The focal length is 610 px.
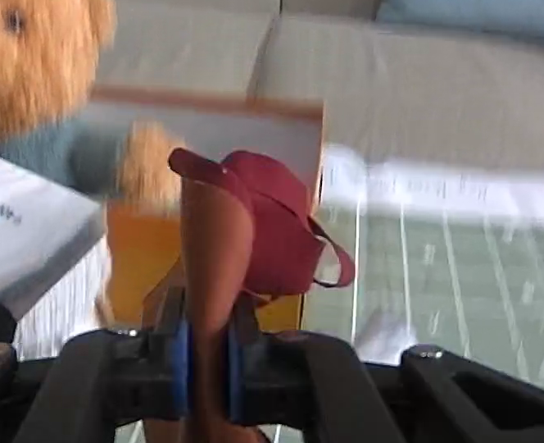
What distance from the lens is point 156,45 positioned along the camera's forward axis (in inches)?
41.56

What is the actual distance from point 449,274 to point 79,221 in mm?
438

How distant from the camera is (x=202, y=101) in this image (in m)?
0.590

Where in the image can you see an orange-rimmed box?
[220,134]

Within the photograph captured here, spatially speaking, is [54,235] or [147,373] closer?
[147,373]

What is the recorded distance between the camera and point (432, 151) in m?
0.775

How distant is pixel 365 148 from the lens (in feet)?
2.541

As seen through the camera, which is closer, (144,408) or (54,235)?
(144,408)

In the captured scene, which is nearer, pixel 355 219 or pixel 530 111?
pixel 355 219

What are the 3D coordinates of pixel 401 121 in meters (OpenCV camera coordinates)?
(0.180, -0.134, 0.828)

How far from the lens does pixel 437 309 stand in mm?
514

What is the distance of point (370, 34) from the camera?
3.617ft

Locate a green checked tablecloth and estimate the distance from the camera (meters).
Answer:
[507, 265], 0.566 meters

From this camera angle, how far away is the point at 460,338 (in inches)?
19.09

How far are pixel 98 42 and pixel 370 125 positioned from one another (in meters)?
0.539

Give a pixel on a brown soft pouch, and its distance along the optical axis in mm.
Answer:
(212, 257), 126 mm

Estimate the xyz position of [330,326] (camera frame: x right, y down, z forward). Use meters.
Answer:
(0.048, 0.085, 0.493)

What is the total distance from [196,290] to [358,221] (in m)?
0.509

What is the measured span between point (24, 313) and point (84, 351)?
7.7 centimetres

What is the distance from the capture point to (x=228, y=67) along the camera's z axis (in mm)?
974

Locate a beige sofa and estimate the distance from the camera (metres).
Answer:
(425, 76), 0.936 metres
